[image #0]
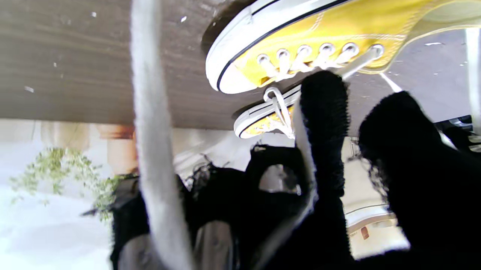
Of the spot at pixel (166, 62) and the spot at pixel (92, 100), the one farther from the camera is the spot at pixel (92, 100).
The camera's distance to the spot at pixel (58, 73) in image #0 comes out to 22.4 centimetres.
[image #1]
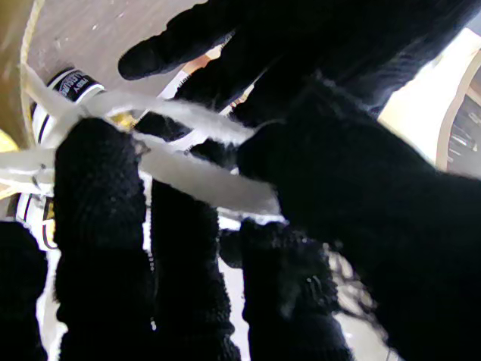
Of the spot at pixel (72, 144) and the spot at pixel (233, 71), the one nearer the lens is the spot at pixel (72, 144).
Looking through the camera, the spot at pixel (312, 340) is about 11.4 centimetres away.
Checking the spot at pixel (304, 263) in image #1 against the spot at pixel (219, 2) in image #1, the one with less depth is the spot at pixel (304, 263) in image #1.
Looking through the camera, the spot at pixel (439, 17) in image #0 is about 22.0 centimetres away.
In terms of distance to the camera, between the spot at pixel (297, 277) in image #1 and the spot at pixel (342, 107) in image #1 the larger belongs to the spot at pixel (297, 277) in image #1.
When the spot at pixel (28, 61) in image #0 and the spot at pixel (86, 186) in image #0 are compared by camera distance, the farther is the spot at pixel (86, 186) in image #0.
